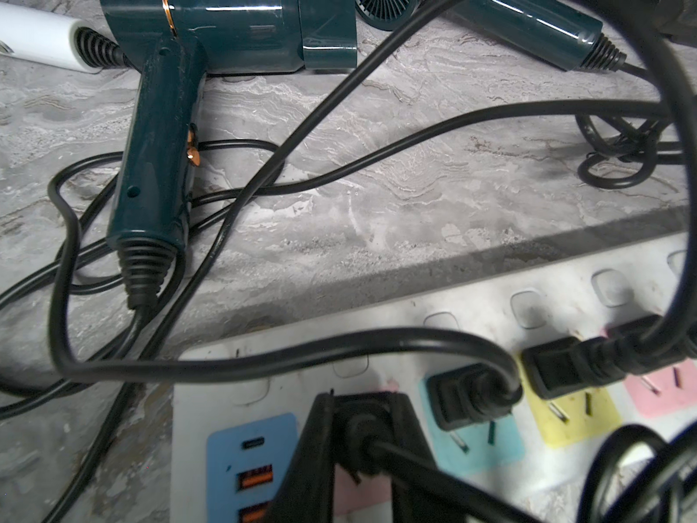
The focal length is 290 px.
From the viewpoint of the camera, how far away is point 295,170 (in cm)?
17.8

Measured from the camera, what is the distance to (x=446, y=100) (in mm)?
192

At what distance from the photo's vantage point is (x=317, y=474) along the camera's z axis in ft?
0.210

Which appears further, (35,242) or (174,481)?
(35,242)

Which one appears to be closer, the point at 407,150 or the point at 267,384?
the point at 267,384

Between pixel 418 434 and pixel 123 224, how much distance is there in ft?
0.451

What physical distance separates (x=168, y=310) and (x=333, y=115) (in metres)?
0.144

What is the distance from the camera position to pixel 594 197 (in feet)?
0.538

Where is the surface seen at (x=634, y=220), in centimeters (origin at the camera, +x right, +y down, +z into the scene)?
(16.5, -2.2, 15.8)

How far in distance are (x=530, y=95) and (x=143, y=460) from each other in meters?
0.290

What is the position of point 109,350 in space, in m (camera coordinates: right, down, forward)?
(-0.105, 0.036, 0.137)

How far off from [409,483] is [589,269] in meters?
0.116

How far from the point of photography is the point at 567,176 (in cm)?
17.0

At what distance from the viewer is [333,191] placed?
0.567 feet

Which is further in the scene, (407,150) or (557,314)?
(407,150)

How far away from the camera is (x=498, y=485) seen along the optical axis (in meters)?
0.099

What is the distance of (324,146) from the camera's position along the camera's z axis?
0.183 m

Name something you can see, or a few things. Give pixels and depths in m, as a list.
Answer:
- power strip (565, 290): 0.119 m
- black plug (360, 435): 0.079 m
